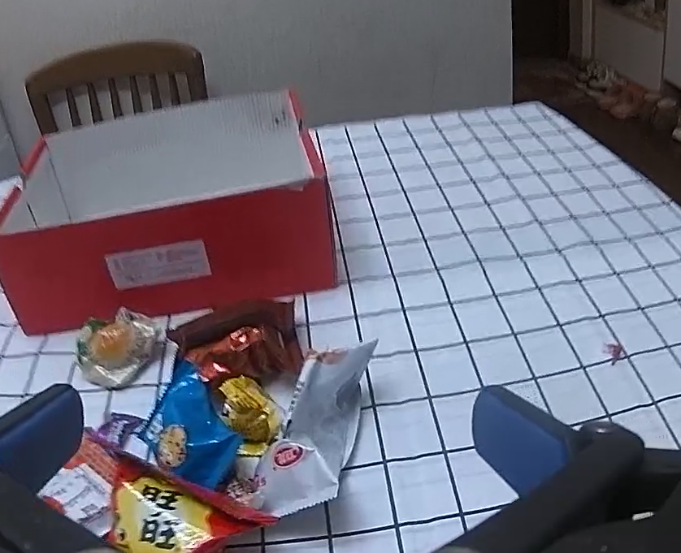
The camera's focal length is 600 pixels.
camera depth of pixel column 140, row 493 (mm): 272
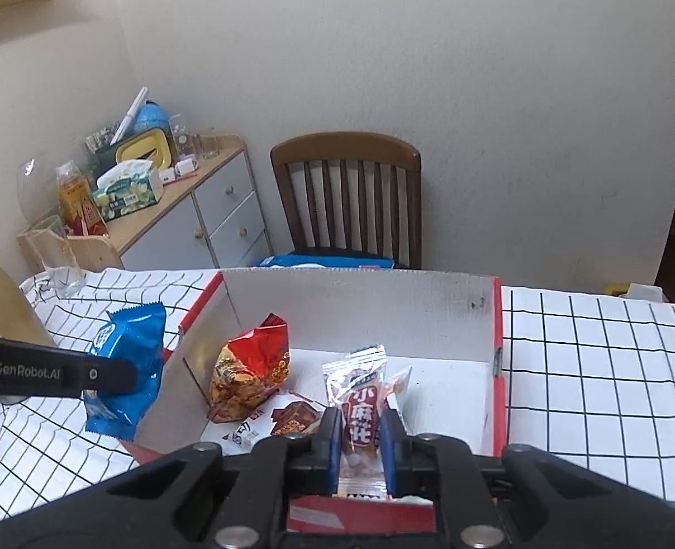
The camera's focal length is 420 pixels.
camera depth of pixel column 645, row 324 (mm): 393
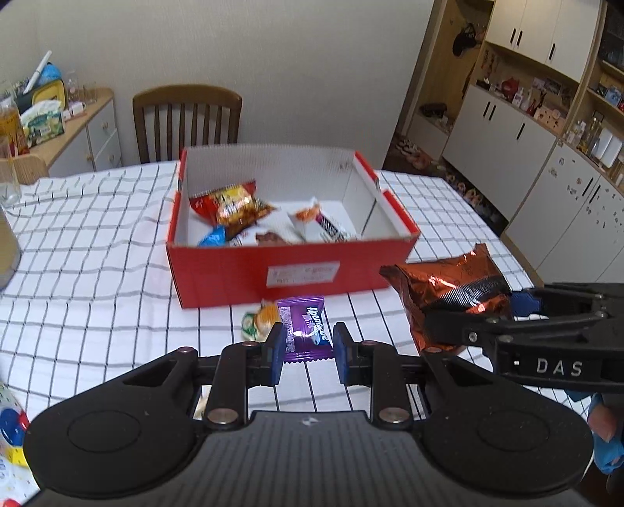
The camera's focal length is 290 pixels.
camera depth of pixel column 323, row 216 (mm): 394
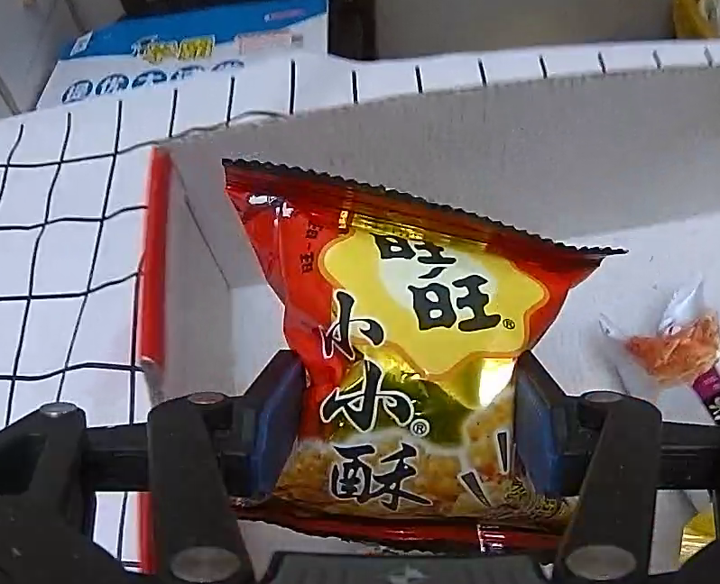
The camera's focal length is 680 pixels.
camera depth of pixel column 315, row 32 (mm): 842
